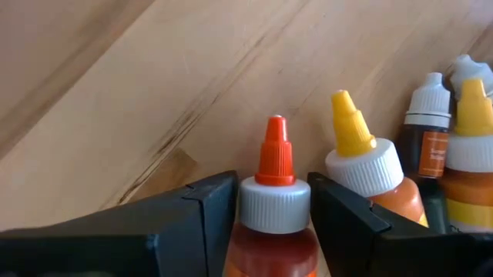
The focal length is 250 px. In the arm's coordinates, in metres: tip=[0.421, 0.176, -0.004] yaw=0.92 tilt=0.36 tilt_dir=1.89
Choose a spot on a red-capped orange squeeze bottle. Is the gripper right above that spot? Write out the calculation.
Red-capped orange squeeze bottle: pixel (274, 211)
Spot straight below the gripper: (275, 182)
Error right in the picture ≈ -0.009 m
Error up in the picture ≈ -0.003 m
Picture right, in the arm's axes = (cos(yaw), sin(yaw)) = (cos(0.92), sin(0.92)) = (0.606, 0.796)
Picture up, in the arm's axes = (-sin(yaw), cos(yaw)) = (-0.796, 0.606)
Move = error right × picture right + error up × picture up = -0.009 × (0.606, 0.796) + (-0.003) × (-0.796, 0.606) = (-0.003, -0.009) m
New position = tip + move = (0.421, 0.176) + (-0.003, -0.009) = (0.418, 0.167) m
Distance to move = √((-0.003)² + (-0.009)²) = 0.009 m
Lined up (within 0.02 m)? 0.009 < 0.02, so yes
